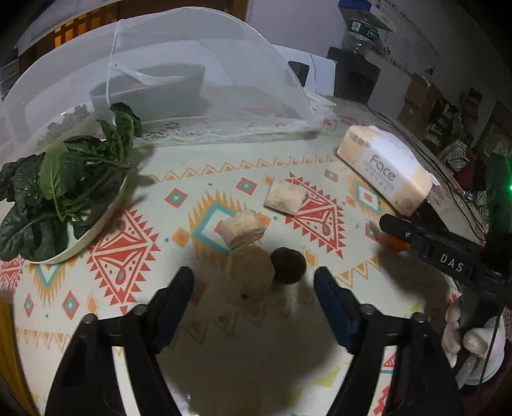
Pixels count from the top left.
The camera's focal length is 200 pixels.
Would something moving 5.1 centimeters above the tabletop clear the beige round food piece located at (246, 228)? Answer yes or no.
yes
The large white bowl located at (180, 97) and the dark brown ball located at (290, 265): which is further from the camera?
the large white bowl
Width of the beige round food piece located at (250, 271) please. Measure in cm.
3.0 centimeters
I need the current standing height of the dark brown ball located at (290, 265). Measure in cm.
2.4 centimeters
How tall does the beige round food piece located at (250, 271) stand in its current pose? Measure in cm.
2.4 centimeters
